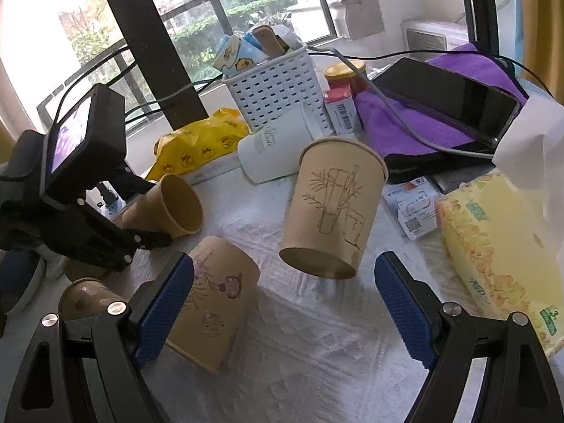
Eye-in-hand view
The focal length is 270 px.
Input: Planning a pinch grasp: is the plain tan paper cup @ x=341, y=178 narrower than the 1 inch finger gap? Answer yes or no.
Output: no
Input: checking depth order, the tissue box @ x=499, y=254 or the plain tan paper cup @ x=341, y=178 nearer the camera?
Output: the tissue box
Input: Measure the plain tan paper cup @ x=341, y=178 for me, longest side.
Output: ~4.0 inches
